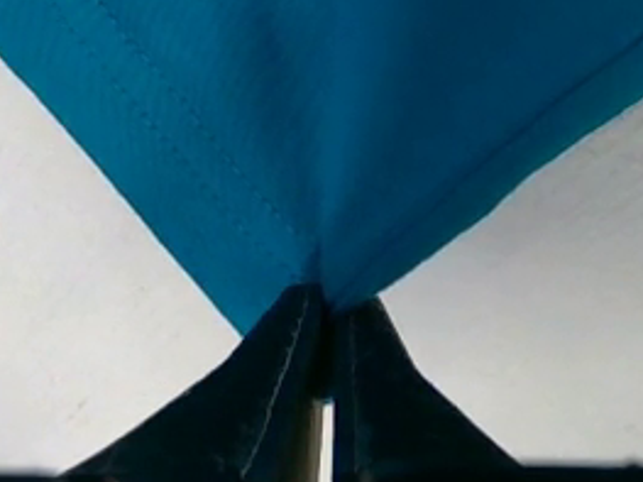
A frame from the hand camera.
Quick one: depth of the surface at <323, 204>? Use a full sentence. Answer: The distance between the lens and the surface at <323, 204> is 163mm.
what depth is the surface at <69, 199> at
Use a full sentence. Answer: The distance from the camera to the surface at <69, 199> is 198mm.
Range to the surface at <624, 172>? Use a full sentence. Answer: The surface at <624, 172> is at a depth of 156mm.
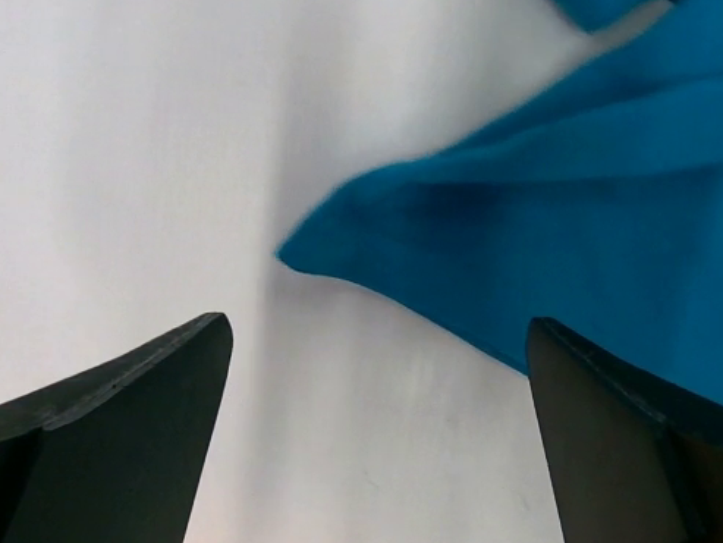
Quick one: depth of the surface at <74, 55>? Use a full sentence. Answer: The distance between the lens and the surface at <74, 55> is 205mm.
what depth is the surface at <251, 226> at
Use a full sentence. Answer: The distance from the camera to the surface at <251, 226> is 203mm.
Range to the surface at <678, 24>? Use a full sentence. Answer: The surface at <678, 24> is at a depth of 155mm.
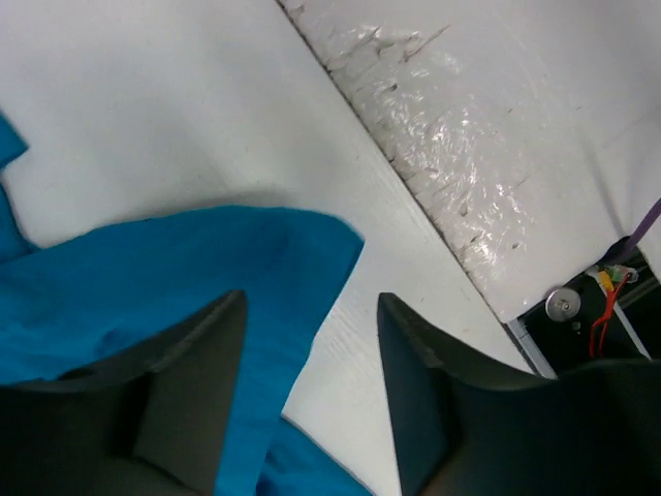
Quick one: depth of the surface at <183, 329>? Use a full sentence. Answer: The distance between the lens and the surface at <183, 329> is 104mm.
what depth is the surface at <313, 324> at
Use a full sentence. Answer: The distance from the camera to the surface at <313, 324> is 322mm.
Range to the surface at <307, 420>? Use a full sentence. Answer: The surface at <307, 420> is at a depth of 348mm.
